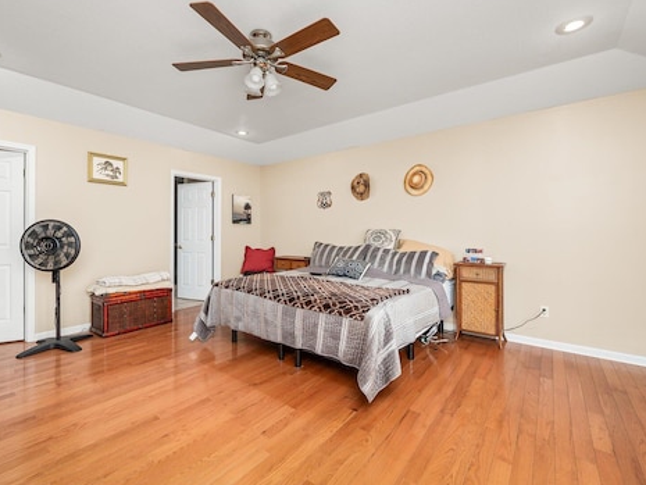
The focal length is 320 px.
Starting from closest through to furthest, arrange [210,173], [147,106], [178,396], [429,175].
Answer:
[178,396] → [147,106] → [429,175] → [210,173]

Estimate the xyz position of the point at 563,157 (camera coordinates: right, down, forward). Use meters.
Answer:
(2.31, -0.84, 3.19)

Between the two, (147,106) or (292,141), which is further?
(292,141)

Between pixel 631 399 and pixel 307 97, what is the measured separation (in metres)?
3.51

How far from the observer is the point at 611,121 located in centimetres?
296

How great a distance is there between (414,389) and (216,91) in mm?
3108

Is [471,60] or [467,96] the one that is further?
[467,96]

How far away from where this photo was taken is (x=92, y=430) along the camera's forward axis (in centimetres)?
182

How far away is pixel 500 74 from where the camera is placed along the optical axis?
9.05 feet

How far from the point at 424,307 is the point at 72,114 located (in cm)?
409

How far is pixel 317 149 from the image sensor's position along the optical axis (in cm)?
476

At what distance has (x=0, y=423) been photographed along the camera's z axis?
184 cm

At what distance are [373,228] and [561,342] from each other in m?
2.31

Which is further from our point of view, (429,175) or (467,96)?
(429,175)

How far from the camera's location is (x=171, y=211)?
431cm

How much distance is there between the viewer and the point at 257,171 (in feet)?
18.6

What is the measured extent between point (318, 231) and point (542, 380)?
3.24 m

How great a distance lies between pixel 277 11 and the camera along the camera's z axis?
187cm

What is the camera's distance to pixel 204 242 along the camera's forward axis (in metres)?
5.05

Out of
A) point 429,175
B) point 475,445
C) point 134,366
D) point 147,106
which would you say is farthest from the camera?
point 429,175

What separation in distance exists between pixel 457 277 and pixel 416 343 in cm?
84

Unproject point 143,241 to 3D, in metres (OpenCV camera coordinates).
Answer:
(-2.42, -0.04, 4.09)

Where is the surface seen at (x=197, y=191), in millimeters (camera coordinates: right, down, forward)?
(-2078, -865, 5024)
